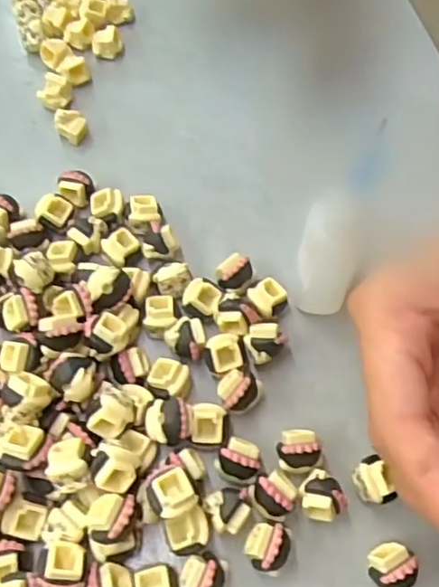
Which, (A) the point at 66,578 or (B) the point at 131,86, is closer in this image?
(A) the point at 66,578

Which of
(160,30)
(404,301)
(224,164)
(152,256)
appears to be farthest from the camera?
(160,30)

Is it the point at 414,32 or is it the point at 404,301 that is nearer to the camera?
the point at 404,301

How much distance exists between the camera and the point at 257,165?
29.2 centimetres

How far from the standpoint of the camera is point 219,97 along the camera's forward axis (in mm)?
302

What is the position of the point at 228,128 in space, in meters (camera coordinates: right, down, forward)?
(0.004, -0.081, 0.296)

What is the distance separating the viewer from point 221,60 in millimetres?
313

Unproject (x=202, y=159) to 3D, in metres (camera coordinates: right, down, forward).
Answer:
(-0.008, -0.064, 0.288)

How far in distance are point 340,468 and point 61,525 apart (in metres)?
0.102

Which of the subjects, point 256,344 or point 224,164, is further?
point 224,164

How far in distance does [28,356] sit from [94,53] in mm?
172

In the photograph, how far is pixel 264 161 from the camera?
294mm

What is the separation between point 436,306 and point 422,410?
1.25 inches

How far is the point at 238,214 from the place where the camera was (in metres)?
0.279

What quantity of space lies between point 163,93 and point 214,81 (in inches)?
1.05

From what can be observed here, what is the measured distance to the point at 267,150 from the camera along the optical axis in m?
0.296

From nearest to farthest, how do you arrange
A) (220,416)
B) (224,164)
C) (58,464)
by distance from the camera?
(58,464), (220,416), (224,164)

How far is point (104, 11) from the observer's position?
0.312 meters

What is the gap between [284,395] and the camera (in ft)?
0.795

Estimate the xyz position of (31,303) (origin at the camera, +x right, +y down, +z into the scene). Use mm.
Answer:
(-70, 4, 224)

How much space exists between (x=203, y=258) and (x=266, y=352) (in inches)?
2.21

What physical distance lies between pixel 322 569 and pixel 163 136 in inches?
7.92

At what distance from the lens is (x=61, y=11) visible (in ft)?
1.013
